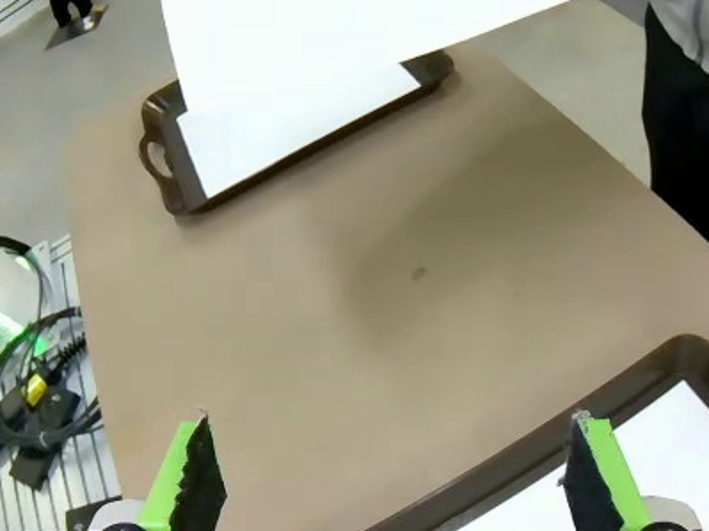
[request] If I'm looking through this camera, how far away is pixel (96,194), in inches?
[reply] approximately 34 in
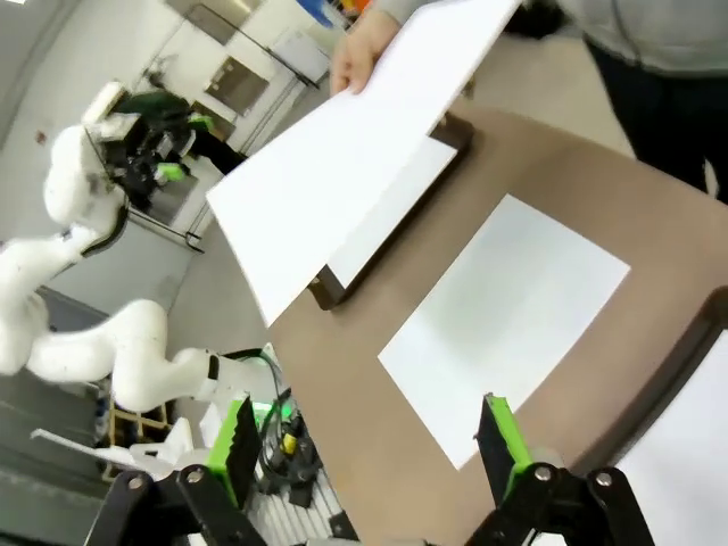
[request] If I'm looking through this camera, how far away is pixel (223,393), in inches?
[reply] approximately 34 in
